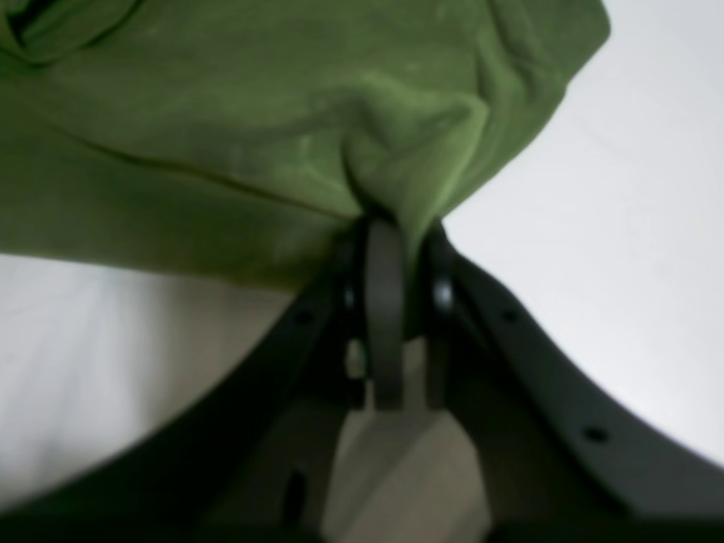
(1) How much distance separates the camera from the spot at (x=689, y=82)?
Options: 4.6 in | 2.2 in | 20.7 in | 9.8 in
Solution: 4.6 in
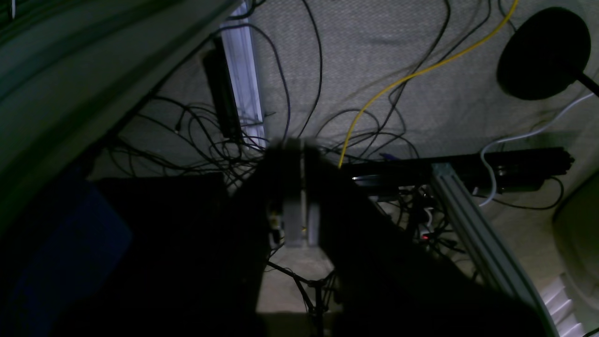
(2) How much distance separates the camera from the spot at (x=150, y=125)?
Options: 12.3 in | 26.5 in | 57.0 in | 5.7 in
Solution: 26.5 in
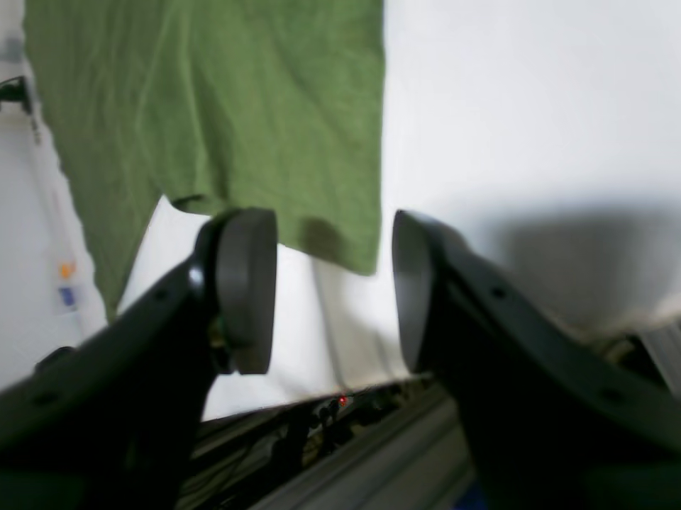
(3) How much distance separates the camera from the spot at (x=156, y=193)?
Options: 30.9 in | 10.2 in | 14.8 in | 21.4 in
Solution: 10.2 in
